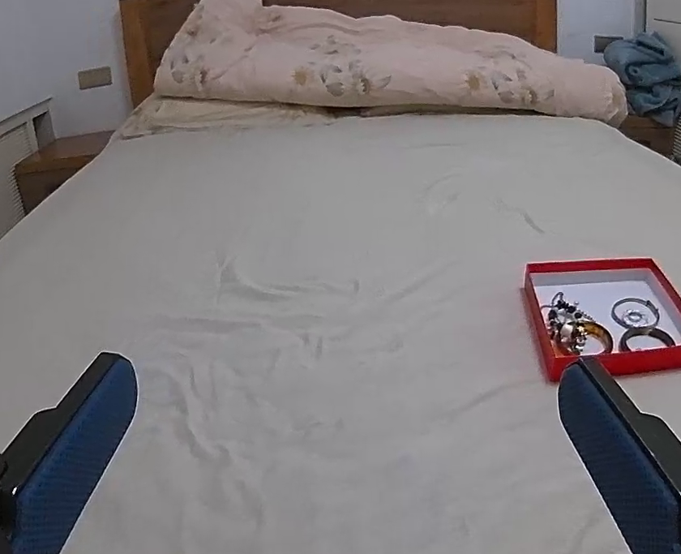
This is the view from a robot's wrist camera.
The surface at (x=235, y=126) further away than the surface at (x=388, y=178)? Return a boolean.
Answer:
true
